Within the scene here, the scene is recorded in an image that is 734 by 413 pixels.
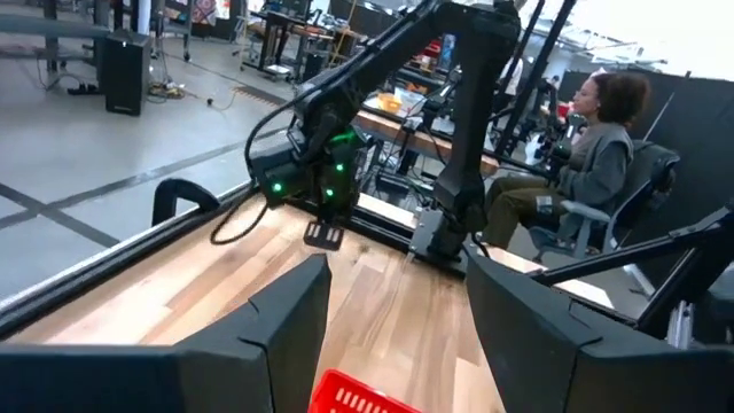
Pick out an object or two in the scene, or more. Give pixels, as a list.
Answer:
- person (596, 149)

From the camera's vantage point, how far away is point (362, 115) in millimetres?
1713

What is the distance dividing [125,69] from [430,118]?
2628 millimetres

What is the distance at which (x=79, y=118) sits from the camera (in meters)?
2.75

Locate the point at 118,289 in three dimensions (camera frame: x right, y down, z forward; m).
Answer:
(-0.281, 0.090, 0.413)

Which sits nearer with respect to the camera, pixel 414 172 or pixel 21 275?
pixel 21 275

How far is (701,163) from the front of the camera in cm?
286.5

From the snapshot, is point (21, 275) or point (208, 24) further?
point (208, 24)

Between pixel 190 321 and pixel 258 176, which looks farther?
pixel 258 176

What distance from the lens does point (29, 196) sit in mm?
1807

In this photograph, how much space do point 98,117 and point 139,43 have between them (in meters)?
0.69

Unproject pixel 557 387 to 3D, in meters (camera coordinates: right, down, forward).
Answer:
(0.033, 0.031, 0.065)

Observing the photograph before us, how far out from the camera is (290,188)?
0.48 meters

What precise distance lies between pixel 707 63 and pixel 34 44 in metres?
6.13

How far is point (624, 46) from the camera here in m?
4.04

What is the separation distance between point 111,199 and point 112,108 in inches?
59.57

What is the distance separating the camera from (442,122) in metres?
1.86

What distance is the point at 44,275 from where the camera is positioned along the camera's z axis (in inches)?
55.89
